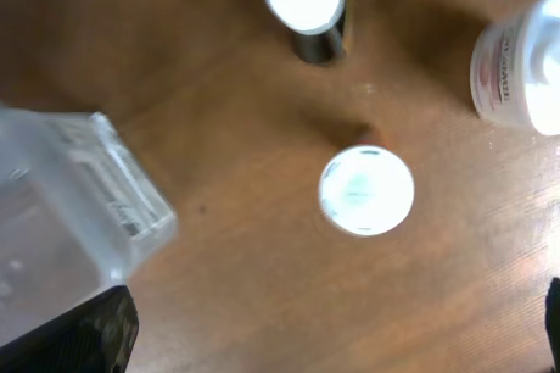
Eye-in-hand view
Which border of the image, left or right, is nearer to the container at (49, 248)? left
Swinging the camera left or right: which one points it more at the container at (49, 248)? left
